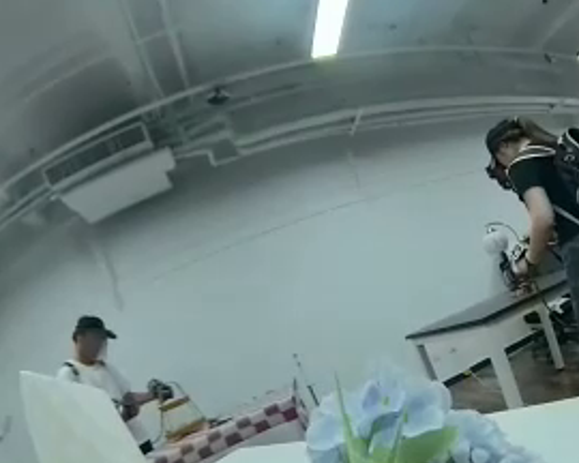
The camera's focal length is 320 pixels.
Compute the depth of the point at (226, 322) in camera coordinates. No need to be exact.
3.0 m
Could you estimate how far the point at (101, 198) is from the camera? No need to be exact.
2.9 m
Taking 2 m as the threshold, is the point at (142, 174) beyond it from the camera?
yep
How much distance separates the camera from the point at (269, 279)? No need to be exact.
3.1 m
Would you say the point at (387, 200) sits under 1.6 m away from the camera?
nope
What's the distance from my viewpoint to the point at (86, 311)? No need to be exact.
3.0 m
